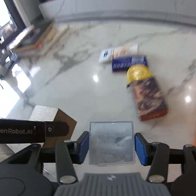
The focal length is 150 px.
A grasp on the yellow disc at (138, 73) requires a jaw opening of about 2.2 in.
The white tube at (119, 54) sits 15.6 in from the camera.
